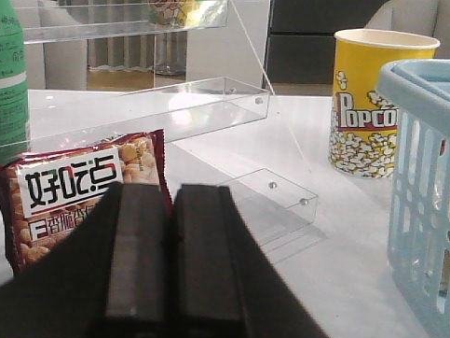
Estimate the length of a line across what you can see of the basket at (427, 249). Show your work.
Actual size: about 21.0 cm
Edges: (422, 60), (422, 320)
Size in pixels = 320 - 60 = 260 px
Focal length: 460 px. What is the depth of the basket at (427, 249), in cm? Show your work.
Distance from the camera = focal length * actual size / size in pixels = 460 * 21.0 / 260 = 37.2 cm
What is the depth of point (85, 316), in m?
0.07
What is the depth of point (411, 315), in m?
0.37
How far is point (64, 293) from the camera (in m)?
0.07
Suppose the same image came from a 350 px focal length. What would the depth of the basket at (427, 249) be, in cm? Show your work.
Distance from the camera = focal length * actual size / size in pixels = 350 * 21.0 / 260 = 28.3 cm
